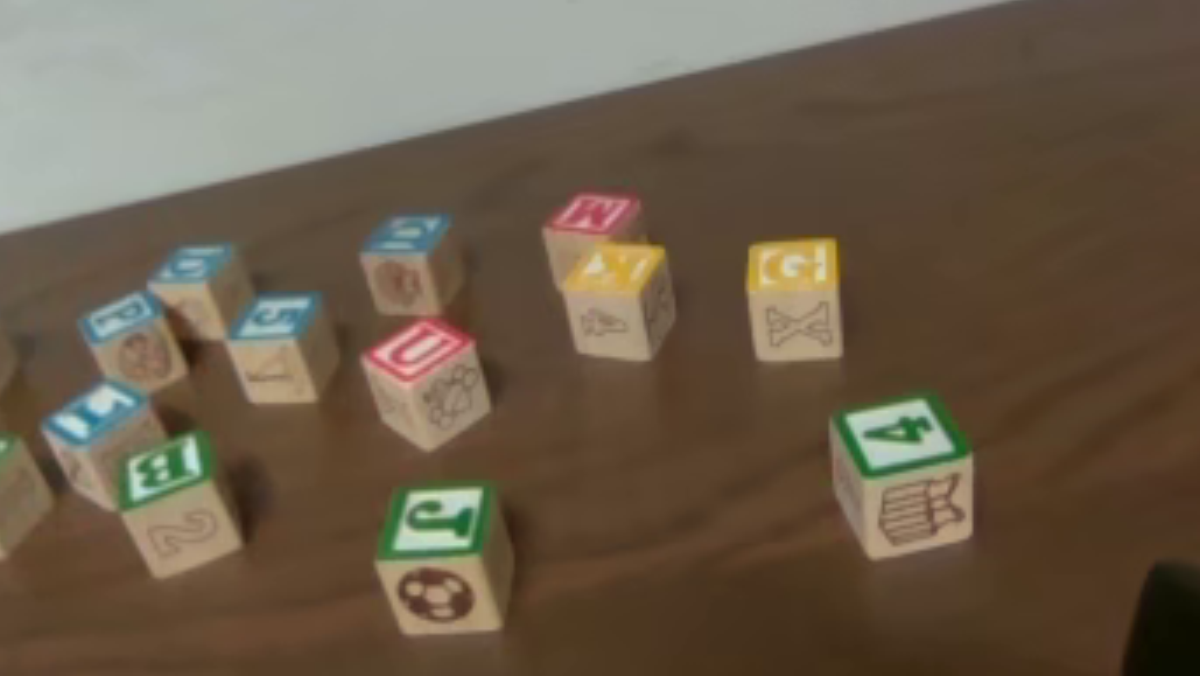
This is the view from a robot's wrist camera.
How wide do my fingers need to spread to hold the pale pineapple block @ column 285, row 334? No need to be exact.
approx. 4 cm
How wide does the wooden block @ column 425, row 369 measure? No need to be exact.
approx. 4 cm
